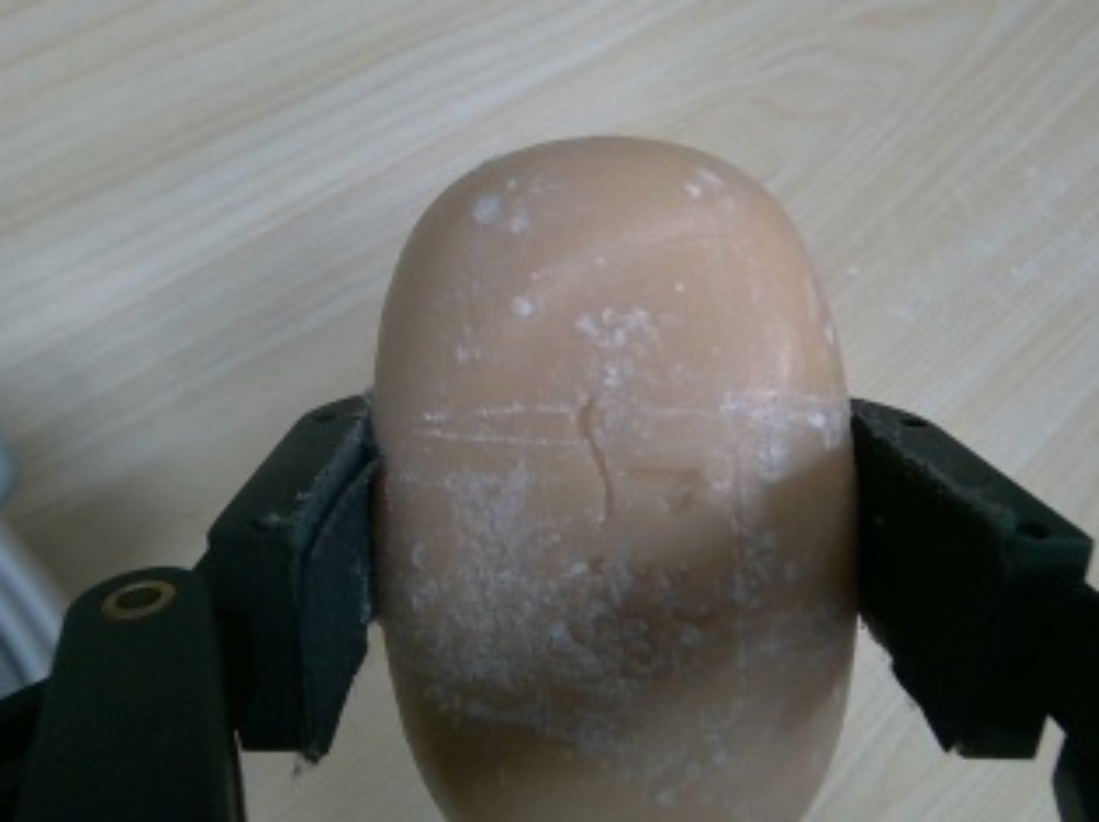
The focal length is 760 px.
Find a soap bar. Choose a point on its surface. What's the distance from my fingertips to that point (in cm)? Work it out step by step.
Where the fingertips would meet: at (607, 453), depth ≈ 11.4 cm
Soap bar: at (617, 522), depth ≈ 7.8 cm
Ahead = object depth - fingertip depth = 7.8 - 11.4 = -3.6 cm
Right of the fingertips ≈ -0.2 cm
Down from the fingertips ≈ 0.5 cm
Distance = sqrt(ahead^2 + right^2 + down^2) = sqrt((-3.6)^2 + (-0.2)^2 + 0.5^2) = 3.6 cm
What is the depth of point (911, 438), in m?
0.086
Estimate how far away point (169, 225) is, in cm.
18.5
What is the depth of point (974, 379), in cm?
24.7
